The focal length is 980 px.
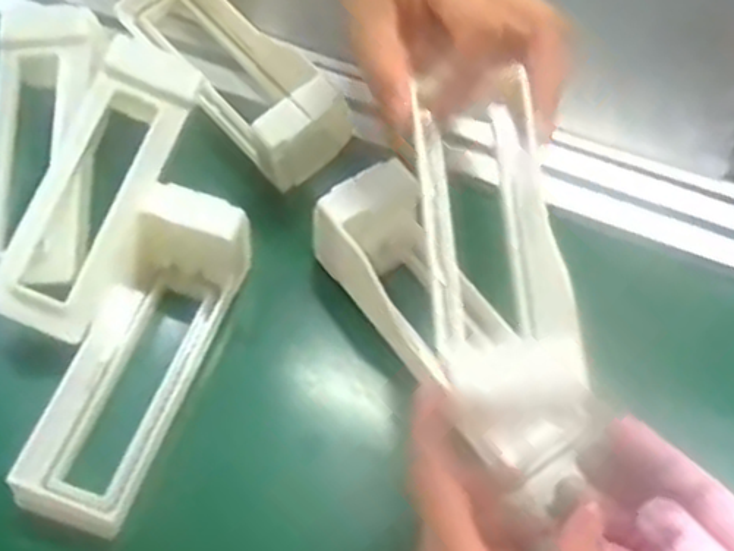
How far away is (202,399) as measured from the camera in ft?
1.612

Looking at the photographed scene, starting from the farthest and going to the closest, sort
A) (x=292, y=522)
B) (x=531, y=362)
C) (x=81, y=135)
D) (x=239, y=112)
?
1. (x=239, y=112)
2. (x=81, y=135)
3. (x=292, y=522)
4. (x=531, y=362)

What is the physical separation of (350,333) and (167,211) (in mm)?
113

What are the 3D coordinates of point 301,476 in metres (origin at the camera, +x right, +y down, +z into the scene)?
(-0.032, 0.098, 0.479)

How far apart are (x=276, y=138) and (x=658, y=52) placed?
27.1 centimetres

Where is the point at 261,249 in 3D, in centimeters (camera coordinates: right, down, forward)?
(-5.6, -1.4, 52.2)

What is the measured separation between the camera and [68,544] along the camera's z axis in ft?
1.458

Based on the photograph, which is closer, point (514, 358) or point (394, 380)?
point (514, 358)

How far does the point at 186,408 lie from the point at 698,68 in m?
0.381

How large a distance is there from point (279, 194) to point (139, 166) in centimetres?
7.8

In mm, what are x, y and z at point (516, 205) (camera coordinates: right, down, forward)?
(64, -30, 421)

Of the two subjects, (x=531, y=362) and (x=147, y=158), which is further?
(x=147, y=158)

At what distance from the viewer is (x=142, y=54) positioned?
0.505 meters

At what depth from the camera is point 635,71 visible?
2.007ft

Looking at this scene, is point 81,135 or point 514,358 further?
point 81,135

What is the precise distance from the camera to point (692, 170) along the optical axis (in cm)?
56.1

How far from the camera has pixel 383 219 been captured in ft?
1.690

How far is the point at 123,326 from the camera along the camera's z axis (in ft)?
1.585

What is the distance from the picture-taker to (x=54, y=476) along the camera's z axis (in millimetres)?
434

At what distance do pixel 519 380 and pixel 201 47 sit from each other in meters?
0.325

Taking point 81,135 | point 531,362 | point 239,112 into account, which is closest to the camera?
point 531,362

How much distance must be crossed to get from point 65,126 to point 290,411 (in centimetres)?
18.9

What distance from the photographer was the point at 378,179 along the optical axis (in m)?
0.493
